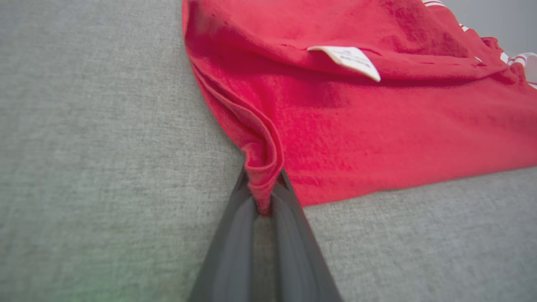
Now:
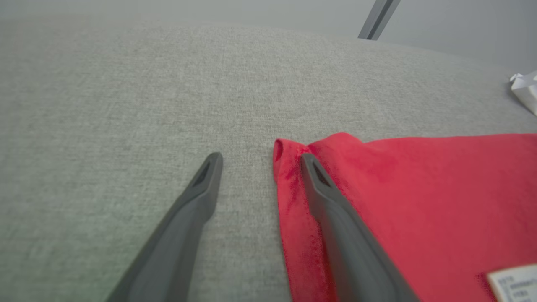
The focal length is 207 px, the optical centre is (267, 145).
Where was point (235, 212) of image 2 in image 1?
[140, 81]
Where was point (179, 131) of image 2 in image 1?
[98, 25]
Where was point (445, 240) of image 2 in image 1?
[320, 111]
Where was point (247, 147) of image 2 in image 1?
[162, 41]
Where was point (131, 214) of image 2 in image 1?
[44, 77]
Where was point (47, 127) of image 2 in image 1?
out of view
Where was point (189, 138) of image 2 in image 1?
[106, 31]
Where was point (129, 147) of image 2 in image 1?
[48, 33]
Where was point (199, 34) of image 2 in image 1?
out of view
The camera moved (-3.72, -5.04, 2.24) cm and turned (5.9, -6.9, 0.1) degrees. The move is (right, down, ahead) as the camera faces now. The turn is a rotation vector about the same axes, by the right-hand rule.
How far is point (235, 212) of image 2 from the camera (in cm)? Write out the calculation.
Same point in image 1: (140, 81)
Lens distortion: small
With the camera's turn undone = (140, 81) rotated by (-5.9, 6.9, -0.1) degrees = (175, 107)
Disparity in y = 107 − 212 = -105 px
Pixels from centre = 107 − 145 = -38 px
Depth = (focal length × move down − pixels from centre × move ahead) / disparity = (207 × (-5.04) − (-38) × 2.24) / (-105) = (-1043.28 − (-85.12)) / (-105) = -958.16 / (-105) = 9.1 cm
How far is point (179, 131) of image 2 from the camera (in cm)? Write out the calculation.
Same point in image 1: (98, 25)
Lens distortion: too large to triangulate
Depth ≈ 11.4 cm
